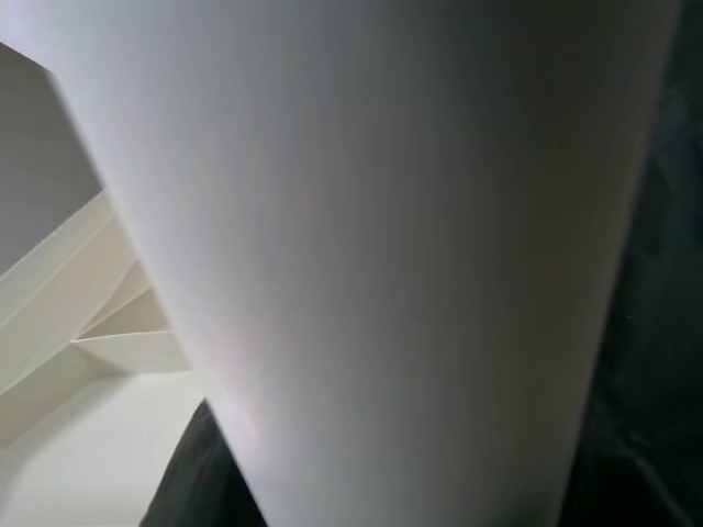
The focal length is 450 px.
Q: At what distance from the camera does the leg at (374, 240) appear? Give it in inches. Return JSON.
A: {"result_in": 2.1}
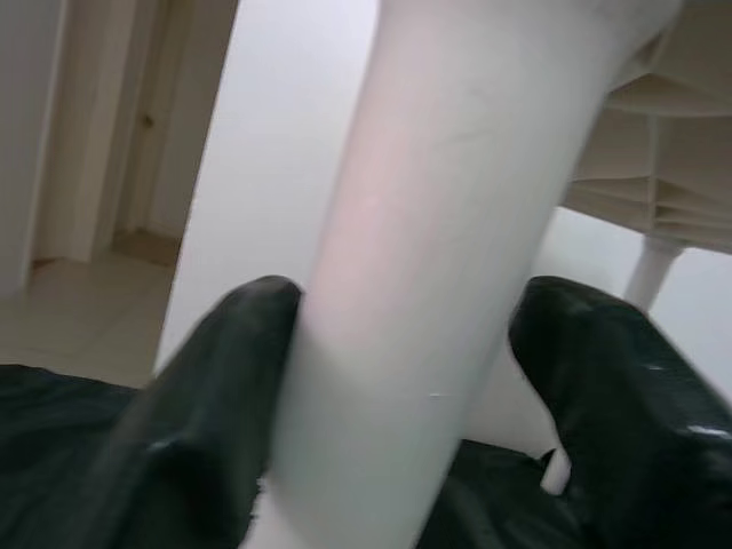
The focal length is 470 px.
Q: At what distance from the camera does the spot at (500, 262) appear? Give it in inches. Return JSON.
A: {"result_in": 2.7}
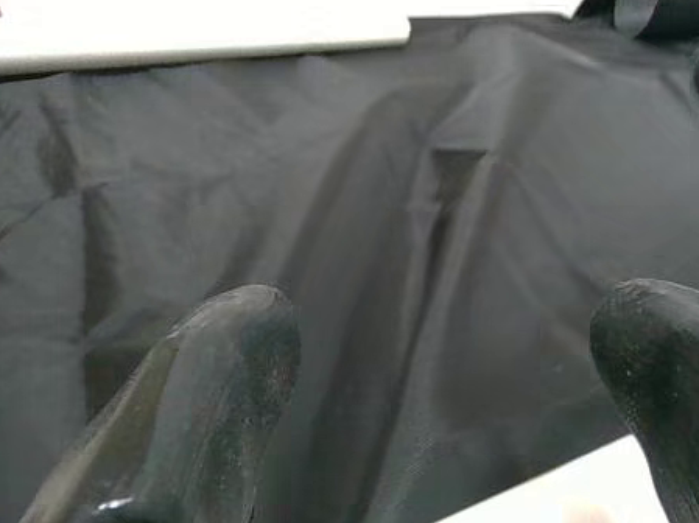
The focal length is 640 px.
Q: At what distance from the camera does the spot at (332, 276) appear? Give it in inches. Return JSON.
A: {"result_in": 8.8}
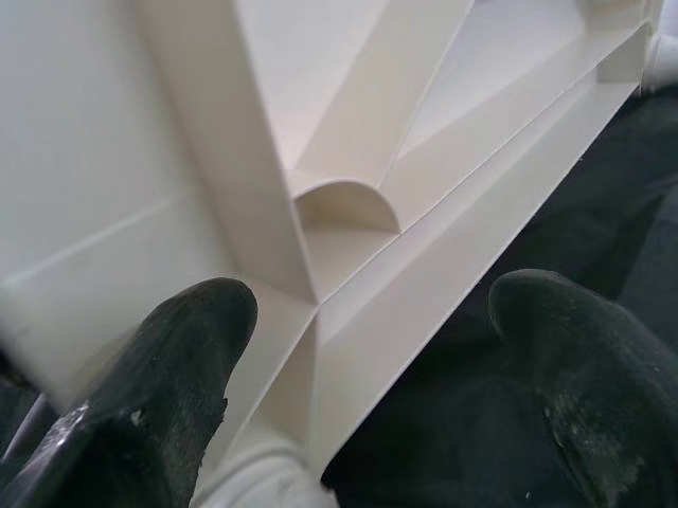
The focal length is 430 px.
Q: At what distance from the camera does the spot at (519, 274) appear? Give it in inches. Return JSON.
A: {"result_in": 3.6}
